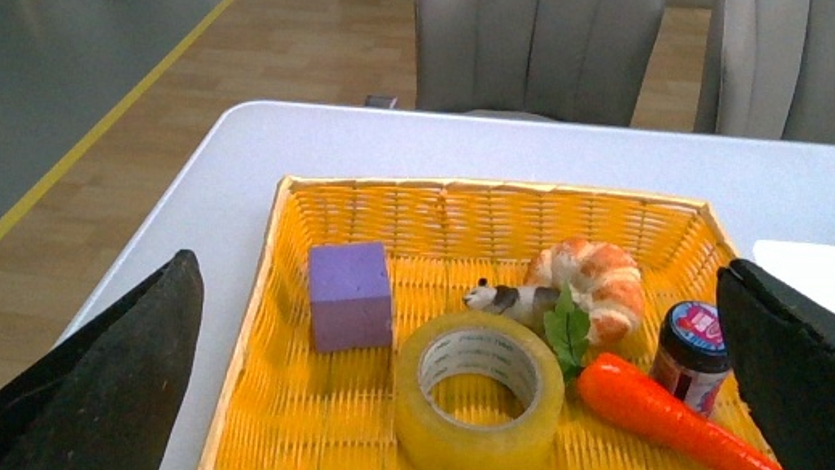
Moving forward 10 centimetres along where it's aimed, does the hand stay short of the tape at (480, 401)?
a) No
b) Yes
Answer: b
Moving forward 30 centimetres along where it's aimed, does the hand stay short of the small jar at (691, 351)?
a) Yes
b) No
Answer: b
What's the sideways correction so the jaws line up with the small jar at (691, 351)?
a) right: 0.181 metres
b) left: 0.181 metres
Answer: a
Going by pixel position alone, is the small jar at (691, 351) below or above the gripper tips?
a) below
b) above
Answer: a
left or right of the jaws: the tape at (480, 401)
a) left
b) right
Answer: b
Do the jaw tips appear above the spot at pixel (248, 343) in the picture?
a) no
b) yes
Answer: b
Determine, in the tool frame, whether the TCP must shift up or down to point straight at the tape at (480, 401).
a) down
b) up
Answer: a
